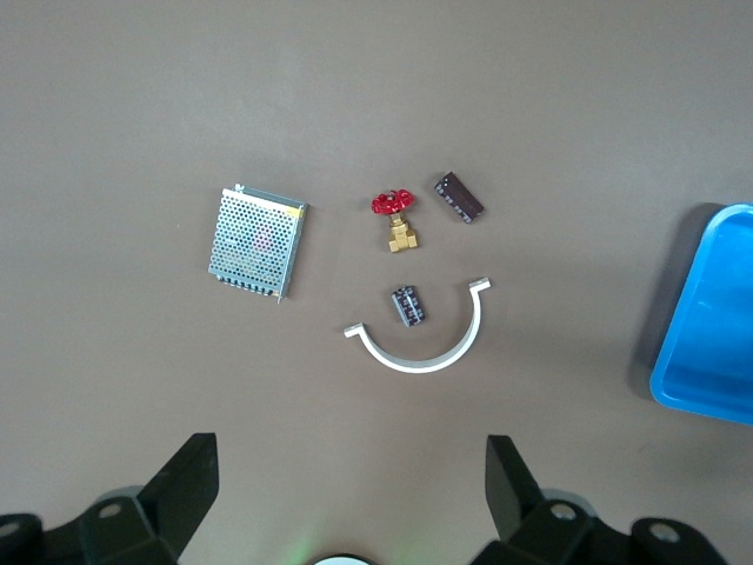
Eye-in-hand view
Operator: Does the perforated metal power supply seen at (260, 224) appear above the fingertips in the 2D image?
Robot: Yes.
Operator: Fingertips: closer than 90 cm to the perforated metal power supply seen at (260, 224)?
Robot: Yes.
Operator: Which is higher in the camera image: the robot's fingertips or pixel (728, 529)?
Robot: The robot's fingertips.
